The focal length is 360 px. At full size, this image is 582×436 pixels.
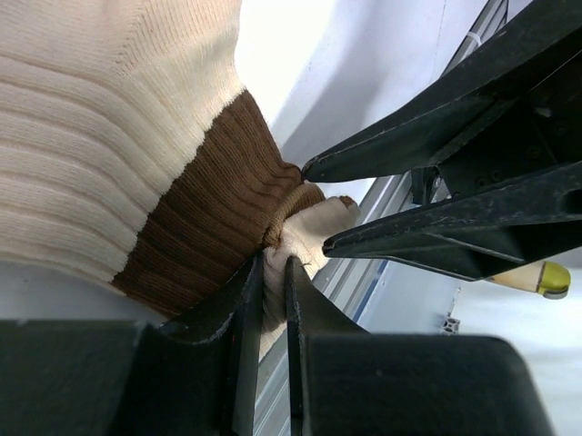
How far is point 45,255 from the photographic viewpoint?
85 mm

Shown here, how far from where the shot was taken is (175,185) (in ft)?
0.36

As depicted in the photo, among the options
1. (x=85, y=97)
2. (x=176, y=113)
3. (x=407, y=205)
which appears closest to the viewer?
(x=85, y=97)

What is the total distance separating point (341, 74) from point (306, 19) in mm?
41

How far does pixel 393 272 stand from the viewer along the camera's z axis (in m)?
0.33

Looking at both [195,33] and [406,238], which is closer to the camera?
[195,33]

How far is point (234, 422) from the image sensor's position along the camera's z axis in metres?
0.08

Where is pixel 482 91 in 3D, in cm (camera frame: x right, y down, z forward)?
(6.9, -4.6, 12.7)

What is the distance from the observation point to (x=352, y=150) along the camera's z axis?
0.14 m

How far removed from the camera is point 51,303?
9.4 cm

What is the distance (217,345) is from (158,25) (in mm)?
77

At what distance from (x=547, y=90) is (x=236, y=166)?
119mm

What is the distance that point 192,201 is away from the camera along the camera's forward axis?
0.377 ft

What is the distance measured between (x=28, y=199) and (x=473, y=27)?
0.48m

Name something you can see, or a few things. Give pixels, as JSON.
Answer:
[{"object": "brown band", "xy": [218, 209]}]

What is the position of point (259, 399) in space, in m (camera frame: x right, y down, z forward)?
(-0.016, 0.096, 0.190)

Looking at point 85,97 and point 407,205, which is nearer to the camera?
point 85,97

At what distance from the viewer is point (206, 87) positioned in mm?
108
